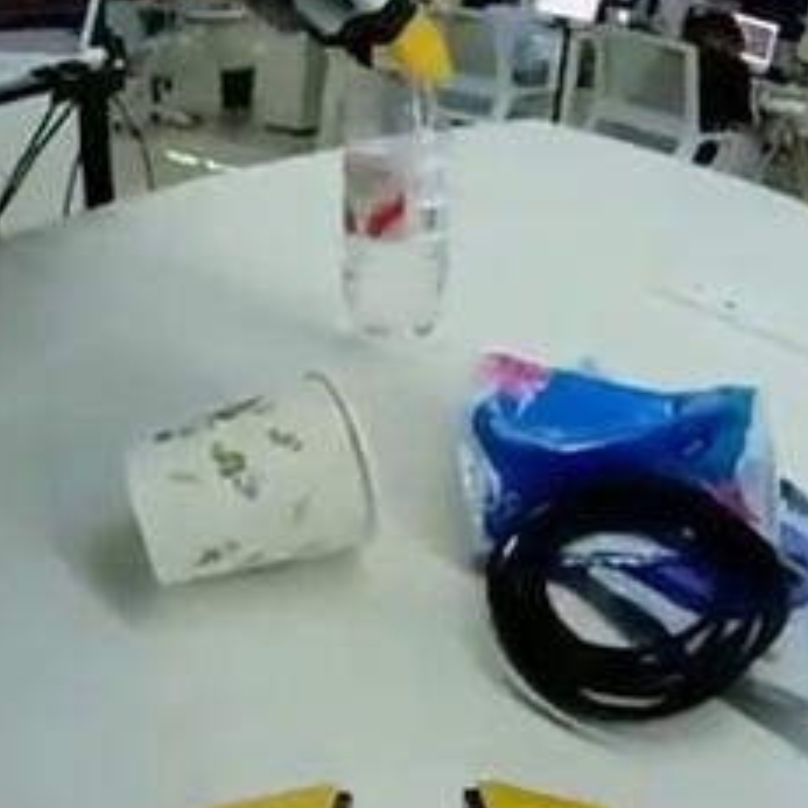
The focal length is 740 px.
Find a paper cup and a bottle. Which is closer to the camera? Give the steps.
Paper cup: at (264, 480), depth ≈ 24.8 cm
Bottle: at (397, 162), depth ≈ 35.9 cm
Compare the depths: 24.8 < 35.9
Closer: paper cup
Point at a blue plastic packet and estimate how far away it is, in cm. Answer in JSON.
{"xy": [550, 428], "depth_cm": 30.2}
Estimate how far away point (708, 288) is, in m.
0.568
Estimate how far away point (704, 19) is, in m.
2.404
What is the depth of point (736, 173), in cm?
259.2
